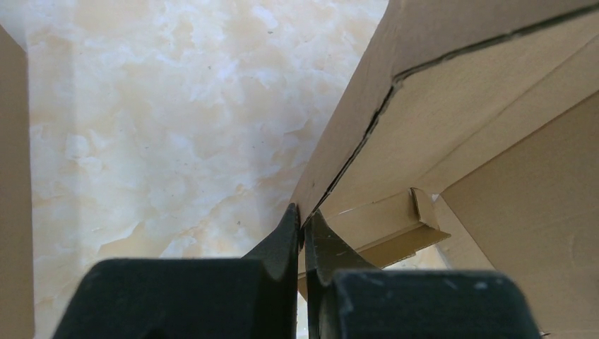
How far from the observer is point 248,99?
9.67 inches

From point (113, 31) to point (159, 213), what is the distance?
5.54 inches

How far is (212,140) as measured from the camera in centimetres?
23.0

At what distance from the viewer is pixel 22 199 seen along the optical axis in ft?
0.585

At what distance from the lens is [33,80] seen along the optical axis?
20.2 cm

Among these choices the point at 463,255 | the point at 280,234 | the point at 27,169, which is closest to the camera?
the point at 280,234

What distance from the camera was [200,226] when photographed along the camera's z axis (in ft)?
0.706

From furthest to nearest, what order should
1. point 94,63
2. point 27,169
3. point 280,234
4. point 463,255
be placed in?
point 463,255 → point 94,63 → point 27,169 → point 280,234

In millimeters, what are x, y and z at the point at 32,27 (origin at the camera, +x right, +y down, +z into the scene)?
(-188, -98, 209)

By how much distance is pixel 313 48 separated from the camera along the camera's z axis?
275mm

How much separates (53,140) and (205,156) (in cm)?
9.6

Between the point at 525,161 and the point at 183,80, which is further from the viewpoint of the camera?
the point at 183,80

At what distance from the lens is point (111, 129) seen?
210mm

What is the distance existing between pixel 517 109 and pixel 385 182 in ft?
0.281

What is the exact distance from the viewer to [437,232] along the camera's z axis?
0.792 ft

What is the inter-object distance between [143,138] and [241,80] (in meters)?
0.087

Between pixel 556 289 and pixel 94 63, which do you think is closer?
pixel 556 289

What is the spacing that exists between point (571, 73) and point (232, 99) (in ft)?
0.696

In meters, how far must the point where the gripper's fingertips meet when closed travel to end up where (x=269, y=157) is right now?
0.100

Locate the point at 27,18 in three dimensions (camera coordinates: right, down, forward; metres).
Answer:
(-0.192, -0.105, 0.209)

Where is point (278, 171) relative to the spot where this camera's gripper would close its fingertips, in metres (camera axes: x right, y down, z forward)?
(-0.020, -0.017, 0.092)

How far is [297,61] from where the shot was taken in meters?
0.267

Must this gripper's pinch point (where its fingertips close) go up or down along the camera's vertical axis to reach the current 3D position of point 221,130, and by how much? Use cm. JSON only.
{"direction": "up", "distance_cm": 4.9}

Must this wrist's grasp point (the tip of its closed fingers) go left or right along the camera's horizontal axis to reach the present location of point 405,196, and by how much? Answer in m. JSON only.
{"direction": "right", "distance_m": 0.078}

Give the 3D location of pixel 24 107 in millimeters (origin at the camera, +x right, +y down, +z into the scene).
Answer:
(-179, -39, 192)

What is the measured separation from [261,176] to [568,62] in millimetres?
195

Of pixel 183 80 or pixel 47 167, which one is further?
pixel 183 80
